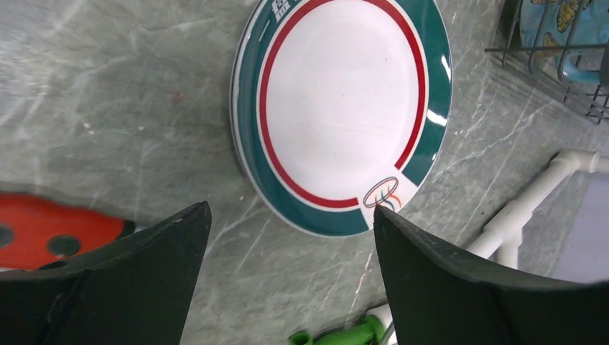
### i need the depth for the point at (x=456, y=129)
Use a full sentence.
The range from the camera to the point at (x=456, y=129) is 34.1 cm.

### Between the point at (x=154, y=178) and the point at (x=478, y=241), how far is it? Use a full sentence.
The distance separating the point at (x=478, y=241) and the point at (x=154, y=178) is roughly 38.6 cm.

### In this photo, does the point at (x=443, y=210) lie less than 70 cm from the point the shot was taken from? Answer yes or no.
yes

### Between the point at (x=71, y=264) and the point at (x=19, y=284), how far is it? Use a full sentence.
The straight-line distance between the point at (x=19, y=284) and the point at (x=71, y=264) is 2.8 cm.

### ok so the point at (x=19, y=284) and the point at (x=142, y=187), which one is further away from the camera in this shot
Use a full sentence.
Between the point at (x=19, y=284) and the point at (x=142, y=187), the more distant from the lens is the point at (x=142, y=187).

